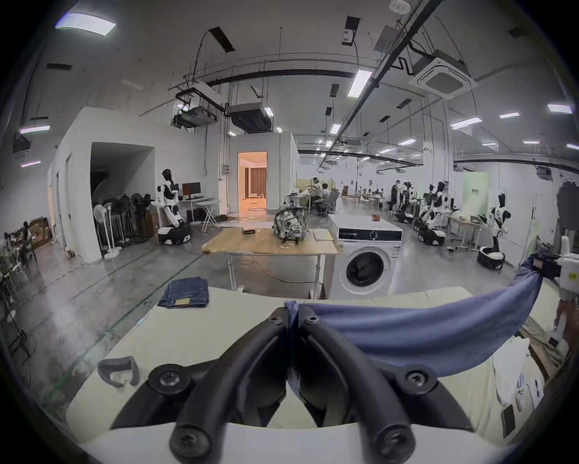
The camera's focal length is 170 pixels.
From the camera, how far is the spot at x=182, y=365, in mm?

The spot at x=182, y=365 sits about 405 mm away.

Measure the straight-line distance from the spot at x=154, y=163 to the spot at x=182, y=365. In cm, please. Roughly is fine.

I get 485 cm.

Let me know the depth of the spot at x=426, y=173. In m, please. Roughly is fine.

About 4.93 m.

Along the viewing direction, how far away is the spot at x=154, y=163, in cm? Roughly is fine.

333 cm, roughly.

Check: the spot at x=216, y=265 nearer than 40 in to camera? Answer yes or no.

no

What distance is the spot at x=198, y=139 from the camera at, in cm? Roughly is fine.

It's 494 cm away.

